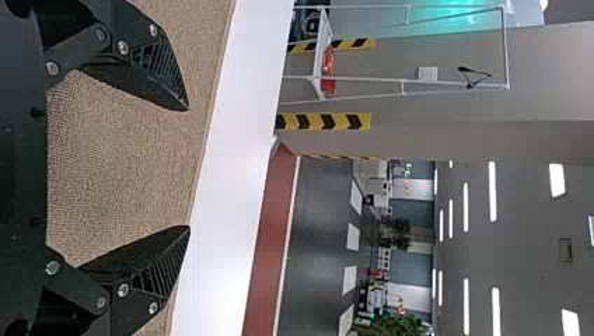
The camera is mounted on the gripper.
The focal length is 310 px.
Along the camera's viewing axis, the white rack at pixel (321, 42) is 200.7 cm out.
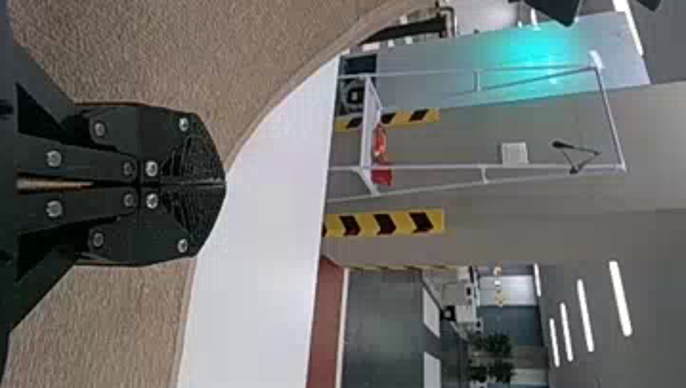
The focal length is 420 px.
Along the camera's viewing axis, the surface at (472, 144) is 215.6 cm out.
